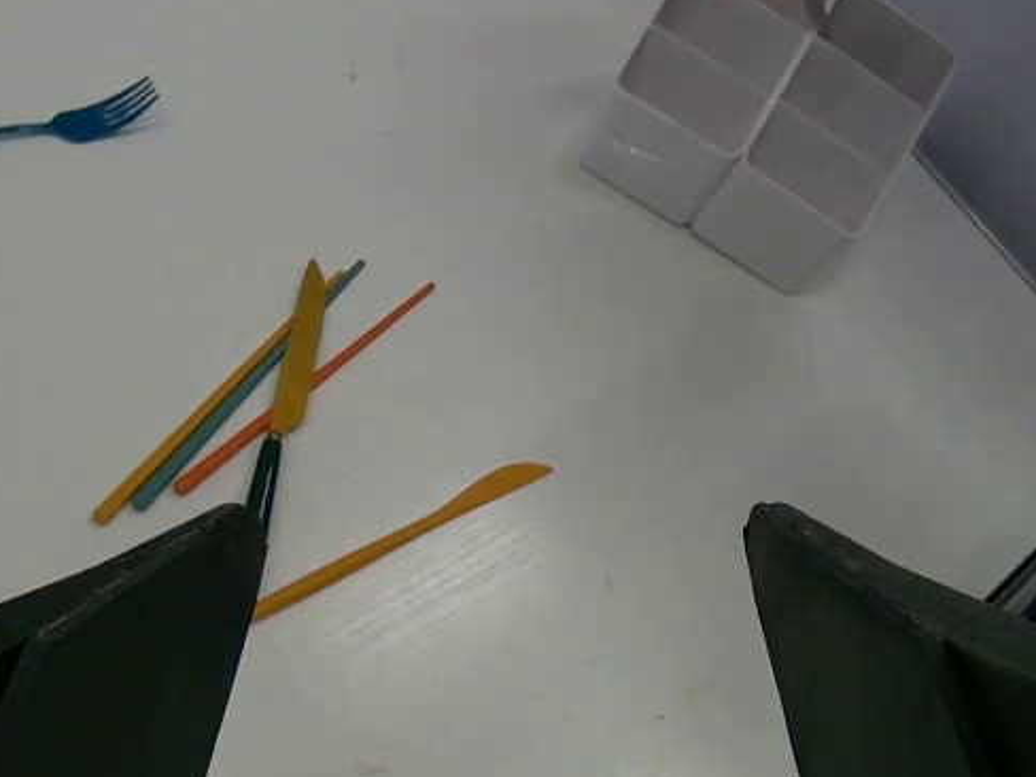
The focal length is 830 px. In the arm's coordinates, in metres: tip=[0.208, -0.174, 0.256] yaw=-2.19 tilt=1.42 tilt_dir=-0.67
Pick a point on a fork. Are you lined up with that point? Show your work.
Fork: pixel (88, 124)
Where the gripper would land if lowered straight down: (334, 742)
Gap right in the picture ≈ -0.172 m
Gap up in the picture ≈ 0.313 m
Picture right, in the arm's axes = (cos(yaw), sin(yaw)) = (cos(-2.19), sin(-2.19)) = (-0.580, -0.814)
Picture up, in the arm's axes = (-sin(yaw), cos(yaw)) = (0.814, -0.580)
Move = gap right × picture right + gap up × picture up = -0.172 × (-0.580, -0.814) + 0.313 × (0.814, -0.580) = (0.355, -0.042) m
Goal = tip + move = (0.208, -0.174) + (0.355, -0.042) = (0.563, -0.216) m
Distance to move = √(0.355² + (-0.042)²) = 0.357 m
Lined up (within 0.02 m)? 0.357 ≥ 0.02, so no
